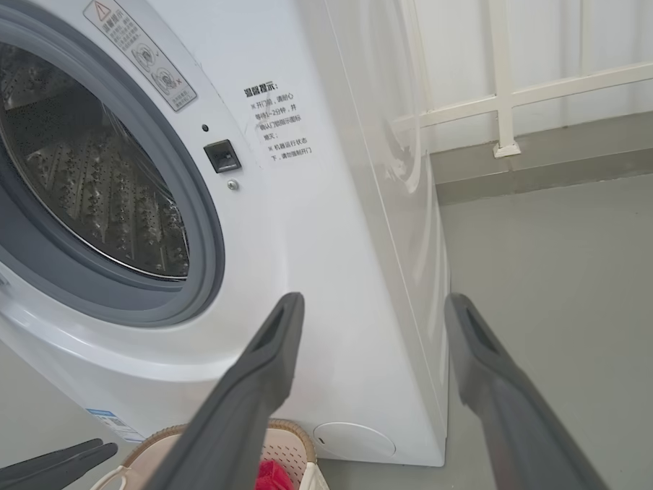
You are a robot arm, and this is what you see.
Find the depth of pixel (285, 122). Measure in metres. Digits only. 0.207
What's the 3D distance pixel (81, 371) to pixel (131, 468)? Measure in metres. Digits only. 0.142
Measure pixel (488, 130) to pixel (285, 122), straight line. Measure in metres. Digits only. 0.852
